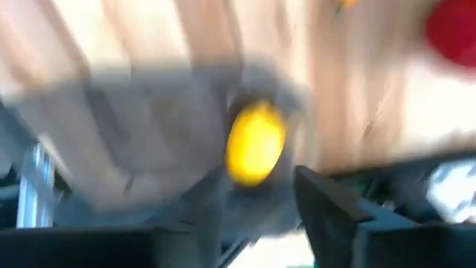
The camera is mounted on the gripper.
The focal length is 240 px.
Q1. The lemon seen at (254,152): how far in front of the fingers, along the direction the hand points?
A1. About 7.5 centimetres.

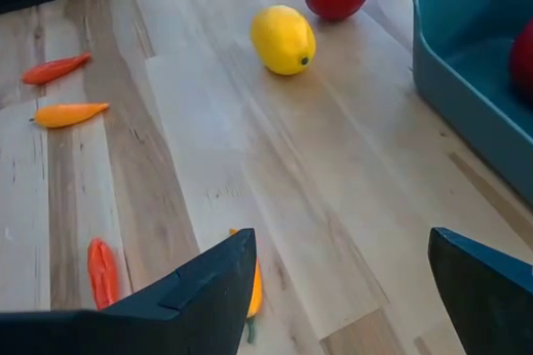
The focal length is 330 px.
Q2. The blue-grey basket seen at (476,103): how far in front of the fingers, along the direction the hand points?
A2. About 11.2 centimetres.

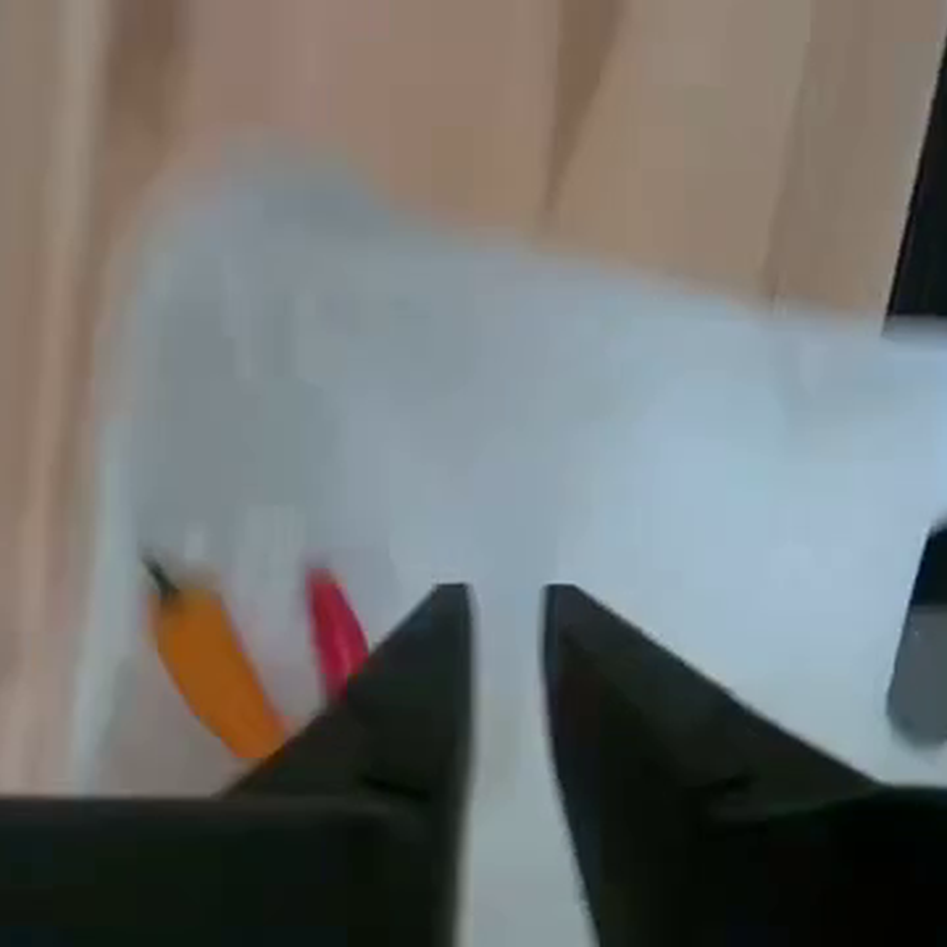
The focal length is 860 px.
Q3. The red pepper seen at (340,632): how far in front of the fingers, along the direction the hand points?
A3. About 8.4 centimetres.

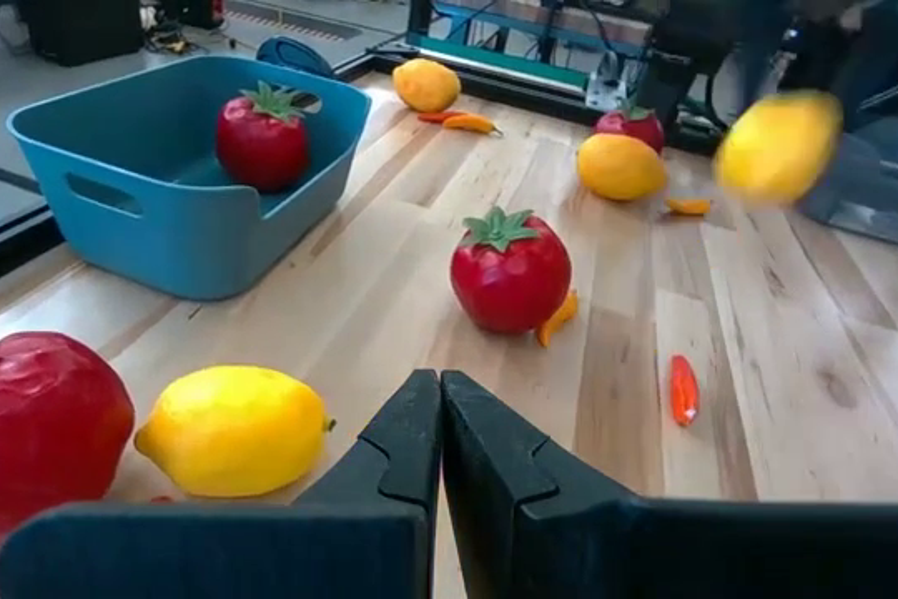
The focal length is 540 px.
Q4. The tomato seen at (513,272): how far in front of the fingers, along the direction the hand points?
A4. About 17.5 centimetres.

